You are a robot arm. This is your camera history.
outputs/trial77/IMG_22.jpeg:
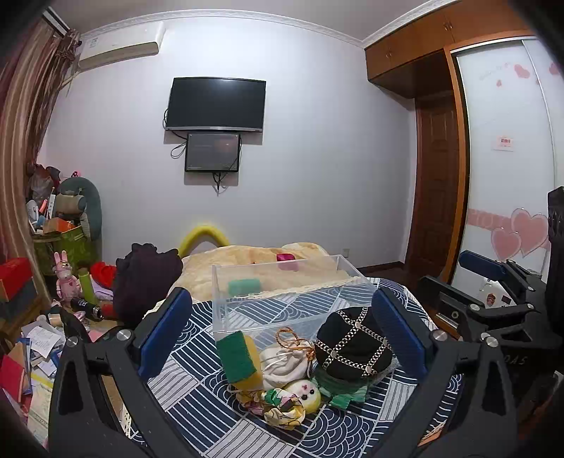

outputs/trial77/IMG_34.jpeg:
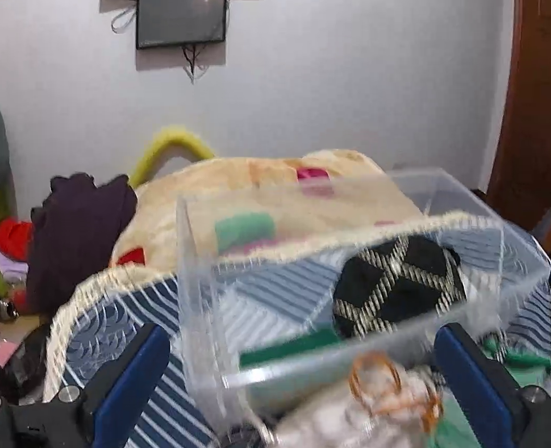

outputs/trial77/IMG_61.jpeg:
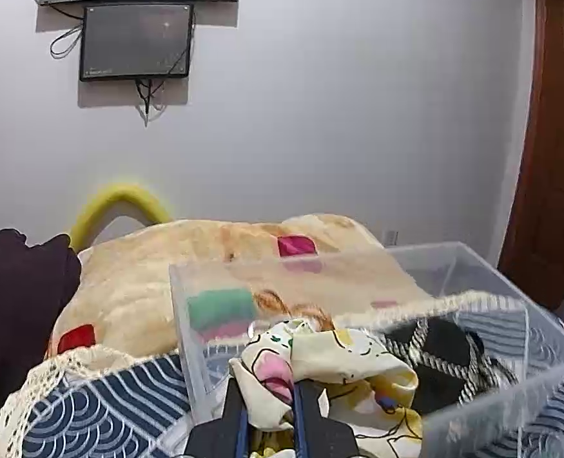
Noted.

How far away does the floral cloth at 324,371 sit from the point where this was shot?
0.1 m
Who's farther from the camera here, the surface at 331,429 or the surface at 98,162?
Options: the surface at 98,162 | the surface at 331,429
the surface at 98,162
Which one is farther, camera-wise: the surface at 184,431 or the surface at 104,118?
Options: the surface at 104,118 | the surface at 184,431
the surface at 104,118
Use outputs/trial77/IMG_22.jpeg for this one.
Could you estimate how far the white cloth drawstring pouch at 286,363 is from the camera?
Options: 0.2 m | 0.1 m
0.2 m
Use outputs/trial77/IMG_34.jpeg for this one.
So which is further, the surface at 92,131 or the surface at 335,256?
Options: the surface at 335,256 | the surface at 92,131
the surface at 92,131
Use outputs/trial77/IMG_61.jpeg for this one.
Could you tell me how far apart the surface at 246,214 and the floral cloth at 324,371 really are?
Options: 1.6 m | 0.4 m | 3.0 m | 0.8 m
1.6 m
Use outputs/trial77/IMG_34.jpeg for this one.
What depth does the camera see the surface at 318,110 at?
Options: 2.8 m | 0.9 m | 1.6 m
1.6 m
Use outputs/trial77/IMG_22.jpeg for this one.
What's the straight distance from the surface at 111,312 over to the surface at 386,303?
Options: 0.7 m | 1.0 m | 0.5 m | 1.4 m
1.0 m
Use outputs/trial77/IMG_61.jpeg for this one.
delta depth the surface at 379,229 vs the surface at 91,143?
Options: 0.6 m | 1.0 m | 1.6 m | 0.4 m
0.6 m
